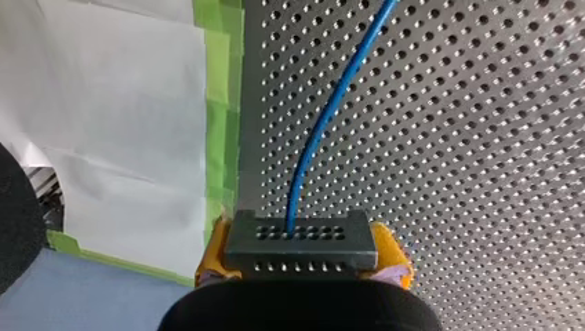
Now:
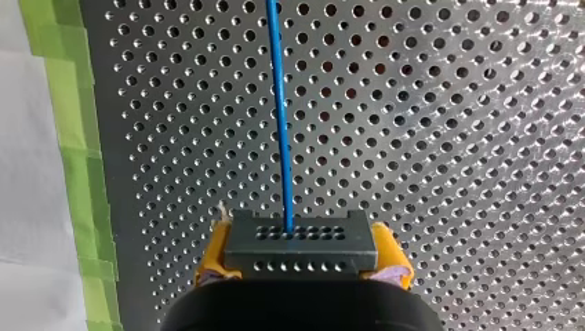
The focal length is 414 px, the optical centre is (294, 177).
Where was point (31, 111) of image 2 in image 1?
[186, 69]
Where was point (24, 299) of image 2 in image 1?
[155, 209]
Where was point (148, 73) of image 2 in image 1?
[289, 52]
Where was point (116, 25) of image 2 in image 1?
[270, 10]
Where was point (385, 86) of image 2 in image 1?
[494, 82]
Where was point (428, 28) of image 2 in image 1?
[543, 39]
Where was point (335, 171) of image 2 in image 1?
[433, 145]
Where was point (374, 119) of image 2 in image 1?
[477, 107]
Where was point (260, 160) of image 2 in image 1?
[370, 129]
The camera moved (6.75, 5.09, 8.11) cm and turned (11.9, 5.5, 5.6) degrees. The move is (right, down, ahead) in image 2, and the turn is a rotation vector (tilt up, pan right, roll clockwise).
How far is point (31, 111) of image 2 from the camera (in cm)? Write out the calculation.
Same point in image 1: (186, 69)
Lens distortion: small
Corrected for the turn = (186, 69) rotated by (-11.9, -5.5, -5.6) degrees = (140, 168)
Shift in x = 140 - 31 = 109 px
Pixels from centre = 140 - 294 = -154 px
Depth = (focal length * move right - pixels from centre * move ahead) / shift = (414 * 6.75 - (-154) * 8.11) / 109 = (2794.5 - (-1248.94)) / 109 = 4043.44 / 109 = 37.1 cm
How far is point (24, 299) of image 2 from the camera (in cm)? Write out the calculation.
Same point in image 1: (155, 209)
Lens distortion: small
Corrected for the turn = (155, 209) rotated by (-11.9, -5.5, -5.6) degrees = (110, 318)
Shift in x = 110 - 24 = 86 px
Pixels from centre = 110 - 294 = -184 px
Depth = (focal length * move right - pixels from centre * move ahead) / shift = (414 * 6.75 - (-184) * 8.11) / 86 = (2794.5 - (-1492.24)) / 86 = 4286.74 / 86 = 49.8 cm
